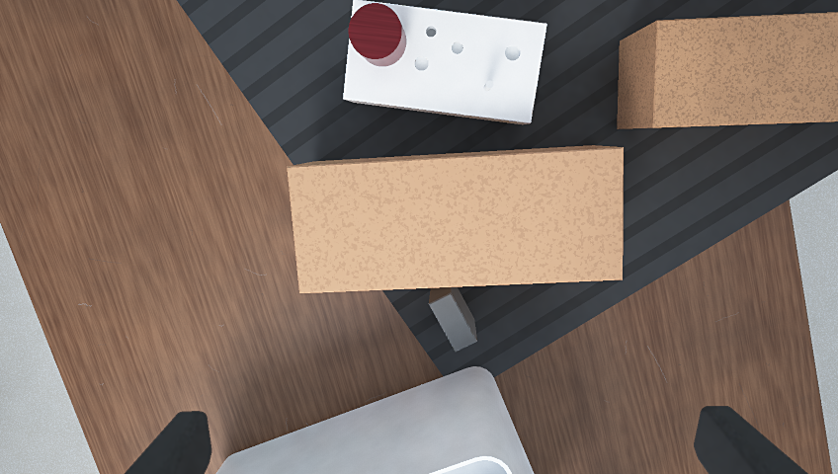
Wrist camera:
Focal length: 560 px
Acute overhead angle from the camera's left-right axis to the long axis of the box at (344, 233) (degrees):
3
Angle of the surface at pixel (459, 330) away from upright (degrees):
90
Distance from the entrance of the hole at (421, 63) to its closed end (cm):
0.4
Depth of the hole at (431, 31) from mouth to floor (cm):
0.9
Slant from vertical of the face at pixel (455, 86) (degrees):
90
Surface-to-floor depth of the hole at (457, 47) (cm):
0.4
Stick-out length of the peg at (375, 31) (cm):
3.7
